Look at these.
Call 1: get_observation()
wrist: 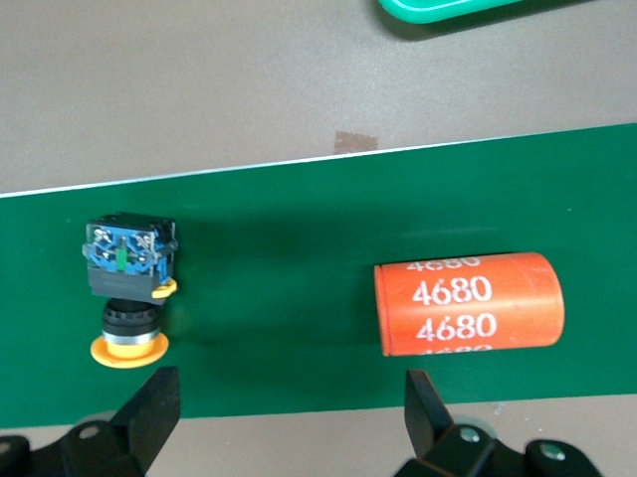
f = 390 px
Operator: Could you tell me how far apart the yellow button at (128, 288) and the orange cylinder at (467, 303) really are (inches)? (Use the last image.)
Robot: 6.6 inches
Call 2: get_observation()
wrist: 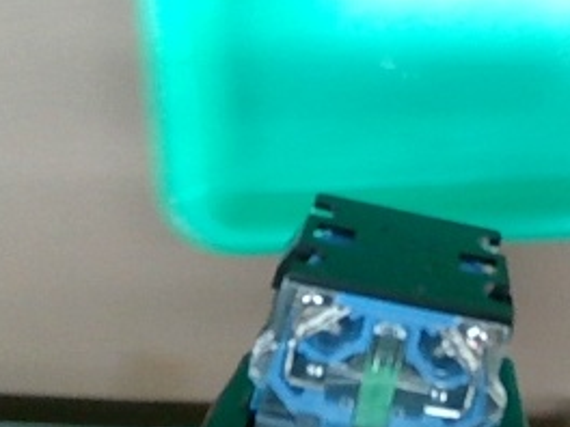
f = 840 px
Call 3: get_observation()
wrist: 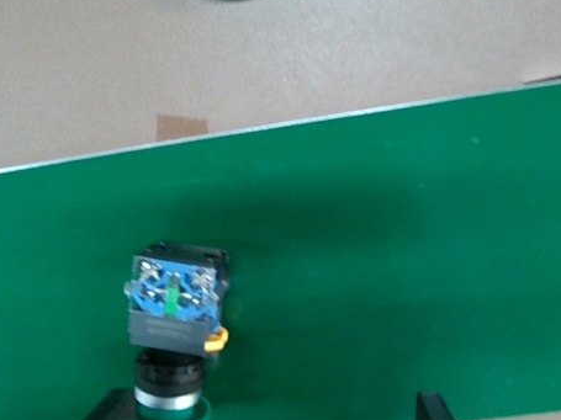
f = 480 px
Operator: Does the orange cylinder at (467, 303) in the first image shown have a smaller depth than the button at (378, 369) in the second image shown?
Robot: no
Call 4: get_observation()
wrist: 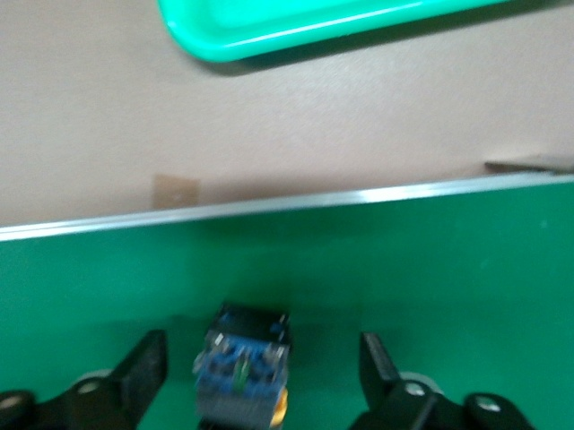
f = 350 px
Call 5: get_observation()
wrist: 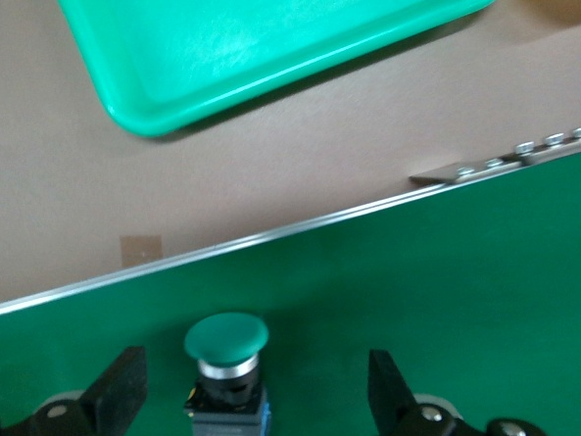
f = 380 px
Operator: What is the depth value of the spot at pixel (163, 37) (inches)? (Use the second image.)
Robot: 13.5 inches
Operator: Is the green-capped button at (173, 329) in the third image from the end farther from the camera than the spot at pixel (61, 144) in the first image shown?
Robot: no
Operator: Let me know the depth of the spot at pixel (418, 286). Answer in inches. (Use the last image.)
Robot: 7.5 inches
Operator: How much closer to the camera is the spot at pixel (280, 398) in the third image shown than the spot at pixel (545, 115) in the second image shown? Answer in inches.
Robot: 4.5 inches
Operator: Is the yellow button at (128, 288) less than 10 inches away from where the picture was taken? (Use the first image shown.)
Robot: yes
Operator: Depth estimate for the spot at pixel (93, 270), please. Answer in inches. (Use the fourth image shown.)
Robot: 6.0 inches
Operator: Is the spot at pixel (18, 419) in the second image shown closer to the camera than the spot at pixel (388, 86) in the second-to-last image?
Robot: no
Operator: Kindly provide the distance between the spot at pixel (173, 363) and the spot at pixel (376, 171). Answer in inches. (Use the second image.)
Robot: 5.1 inches
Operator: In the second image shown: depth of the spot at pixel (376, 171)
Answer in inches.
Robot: 14.1 inches
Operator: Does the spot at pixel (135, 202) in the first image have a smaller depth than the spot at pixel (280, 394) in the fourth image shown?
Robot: no
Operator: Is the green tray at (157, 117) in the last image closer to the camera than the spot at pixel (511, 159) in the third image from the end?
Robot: no
